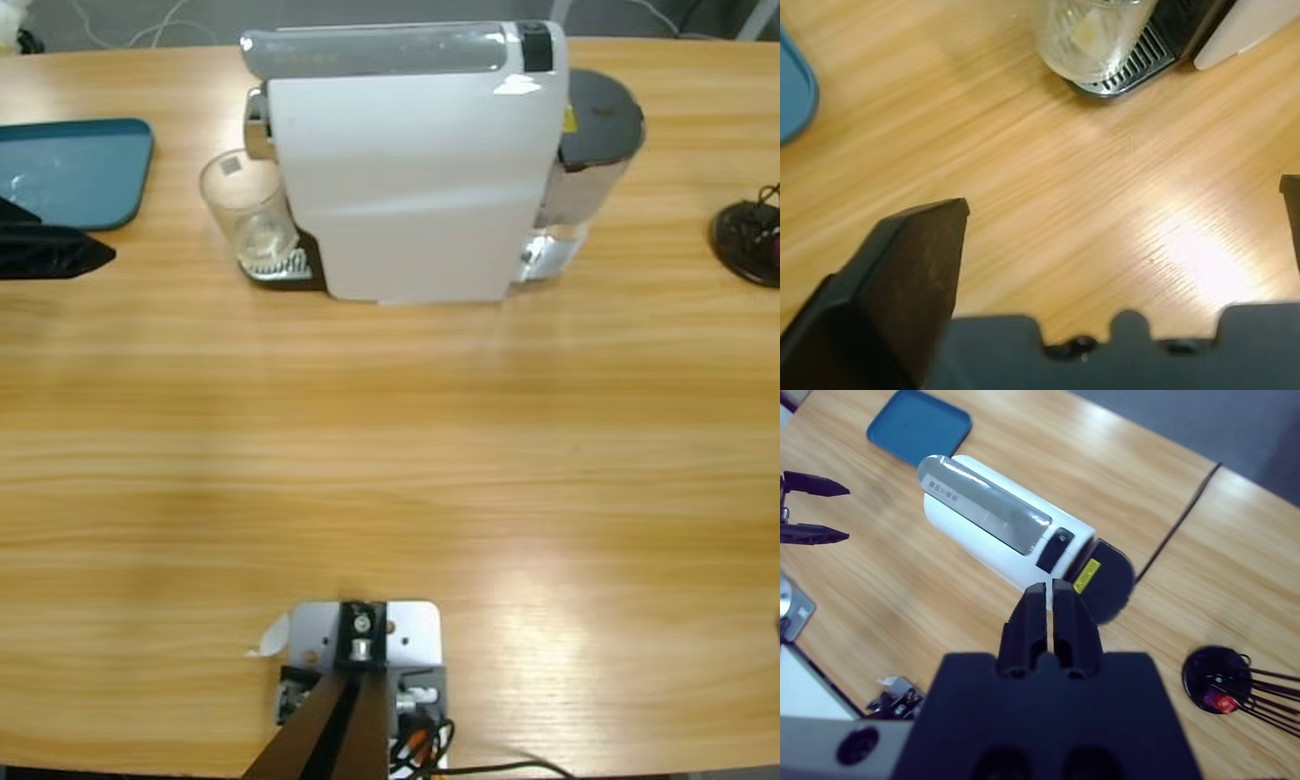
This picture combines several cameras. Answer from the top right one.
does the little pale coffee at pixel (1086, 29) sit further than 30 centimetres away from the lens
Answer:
No.
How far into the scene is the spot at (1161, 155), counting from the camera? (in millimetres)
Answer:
The spot at (1161, 155) has a depth from the camera of 289 millimetres.
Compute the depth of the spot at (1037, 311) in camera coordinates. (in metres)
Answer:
Looking through the camera, the spot at (1037, 311) is about 0.264 metres away.
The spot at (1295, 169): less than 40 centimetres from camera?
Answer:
Yes.
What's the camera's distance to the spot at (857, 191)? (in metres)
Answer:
The spot at (857, 191) appears at a camera distance of 0.276 metres.
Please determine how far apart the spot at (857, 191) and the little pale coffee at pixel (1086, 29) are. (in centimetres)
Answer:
As the crow flies, the spot at (857, 191) to the little pale coffee at pixel (1086, 29) is 16.9 centimetres.
